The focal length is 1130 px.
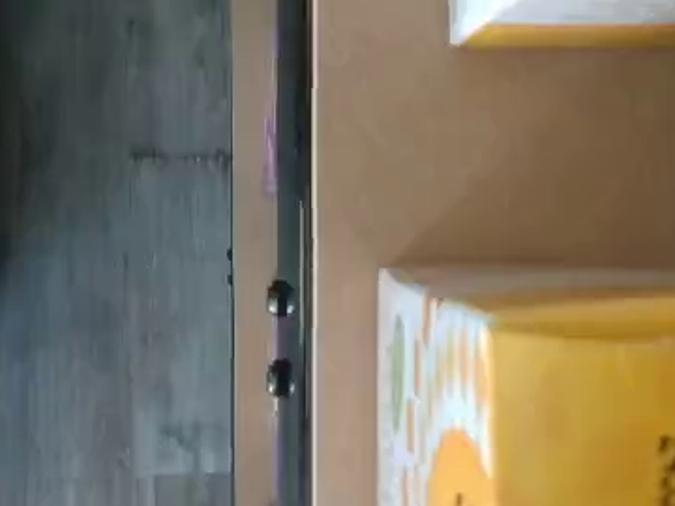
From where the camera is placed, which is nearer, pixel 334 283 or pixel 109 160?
pixel 334 283

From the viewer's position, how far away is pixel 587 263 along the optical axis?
0.247 m

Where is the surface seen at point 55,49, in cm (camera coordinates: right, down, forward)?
(-23.6, -17.0, 94.0)

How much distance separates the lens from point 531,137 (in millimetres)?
245

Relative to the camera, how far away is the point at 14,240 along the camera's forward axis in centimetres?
93.9

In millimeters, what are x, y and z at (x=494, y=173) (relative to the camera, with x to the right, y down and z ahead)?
(34, -17, 244)

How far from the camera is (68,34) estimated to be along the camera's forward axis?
94.1cm

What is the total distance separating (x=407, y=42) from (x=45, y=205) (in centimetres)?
74.6

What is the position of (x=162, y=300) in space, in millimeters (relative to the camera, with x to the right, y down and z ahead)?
(-148, 40, 953)

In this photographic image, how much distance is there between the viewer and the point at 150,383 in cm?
95.3

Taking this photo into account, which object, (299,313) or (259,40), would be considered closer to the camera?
(299,313)

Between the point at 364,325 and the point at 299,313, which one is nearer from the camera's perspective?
the point at 364,325

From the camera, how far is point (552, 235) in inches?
9.68

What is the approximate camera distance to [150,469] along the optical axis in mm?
954

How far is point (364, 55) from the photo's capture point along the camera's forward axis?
24.1cm

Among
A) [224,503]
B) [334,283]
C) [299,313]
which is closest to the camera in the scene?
[334,283]

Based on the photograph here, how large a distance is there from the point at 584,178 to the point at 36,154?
2.494 feet

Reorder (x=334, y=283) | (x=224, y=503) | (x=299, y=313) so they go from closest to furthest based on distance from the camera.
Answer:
(x=334, y=283) → (x=299, y=313) → (x=224, y=503)

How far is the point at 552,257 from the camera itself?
24.6cm

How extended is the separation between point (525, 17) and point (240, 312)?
70.2 centimetres

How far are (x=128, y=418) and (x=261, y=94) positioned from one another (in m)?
0.293

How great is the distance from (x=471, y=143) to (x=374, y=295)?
39 millimetres

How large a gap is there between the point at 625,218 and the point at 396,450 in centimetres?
8.2
